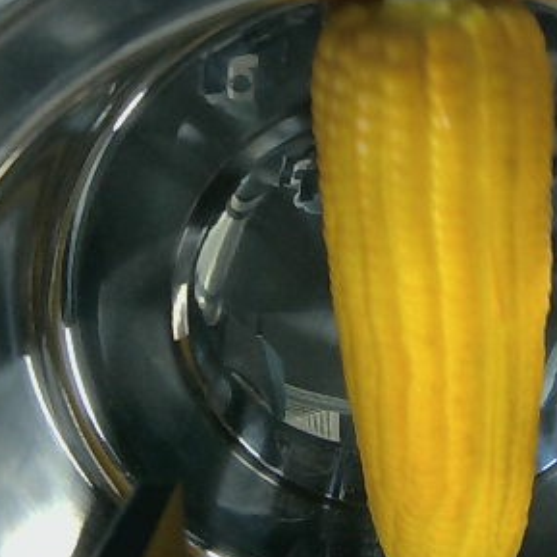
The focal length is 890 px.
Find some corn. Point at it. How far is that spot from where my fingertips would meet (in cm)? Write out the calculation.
Where the fingertips would meet: at (448, 498), depth ≈ 16.0 cm
Corn: at (432, 89), depth ≈ 17.0 cm
Forward = object depth − fingertip depth = 17.0 − 16.0 = 1.0 cm
Right of the fingertips ≈ -0.2 cm
Down from the fingertips ≈ -7.5 cm
Straight-line distance = √(forward² + right² + down²) = √(1.0² + (-0.2)² + (-7.5)²) = 7.6 cm
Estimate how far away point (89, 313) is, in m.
0.232
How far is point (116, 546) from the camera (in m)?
0.124
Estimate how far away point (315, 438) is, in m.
0.261
